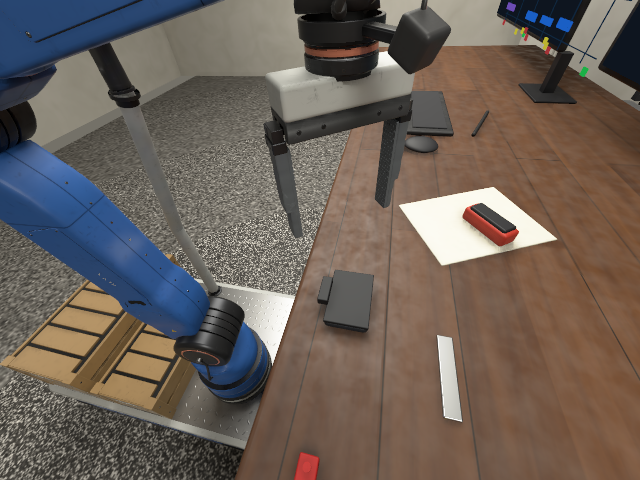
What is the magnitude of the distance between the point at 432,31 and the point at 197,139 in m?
3.269

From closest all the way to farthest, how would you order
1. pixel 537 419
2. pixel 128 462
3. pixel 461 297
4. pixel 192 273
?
1. pixel 537 419
2. pixel 461 297
3. pixel 128 462
4. pixel 192 273

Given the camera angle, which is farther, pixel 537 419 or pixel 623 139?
pixel 623 139

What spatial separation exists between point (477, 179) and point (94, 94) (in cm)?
469.2

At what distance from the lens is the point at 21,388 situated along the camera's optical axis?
118.7 cm

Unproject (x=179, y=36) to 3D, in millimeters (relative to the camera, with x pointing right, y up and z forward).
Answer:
(-2356, 3412, 4406)

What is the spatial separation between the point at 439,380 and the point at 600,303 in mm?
397

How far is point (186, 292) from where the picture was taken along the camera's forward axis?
1.875 ft

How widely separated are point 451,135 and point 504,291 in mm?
750

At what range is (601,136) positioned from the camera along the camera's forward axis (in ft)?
3.360

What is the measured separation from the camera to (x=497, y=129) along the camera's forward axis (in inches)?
43.69

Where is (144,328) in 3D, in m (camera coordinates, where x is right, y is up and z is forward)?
(-0.627, -0.316, 0.939)

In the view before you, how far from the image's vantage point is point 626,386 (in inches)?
17.25

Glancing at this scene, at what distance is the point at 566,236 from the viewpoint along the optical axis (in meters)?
0.675

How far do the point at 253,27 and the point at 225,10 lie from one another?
0.460 metres

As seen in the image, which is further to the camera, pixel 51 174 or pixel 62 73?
pixel 62 73

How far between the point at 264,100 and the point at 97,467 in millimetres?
3909

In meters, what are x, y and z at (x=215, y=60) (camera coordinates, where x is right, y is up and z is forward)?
(-1.809, 3.107, 4.549)

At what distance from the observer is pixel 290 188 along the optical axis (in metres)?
0.281

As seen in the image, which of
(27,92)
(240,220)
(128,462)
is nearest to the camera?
(27,92)

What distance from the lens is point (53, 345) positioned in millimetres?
838

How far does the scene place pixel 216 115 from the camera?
11.123 feet
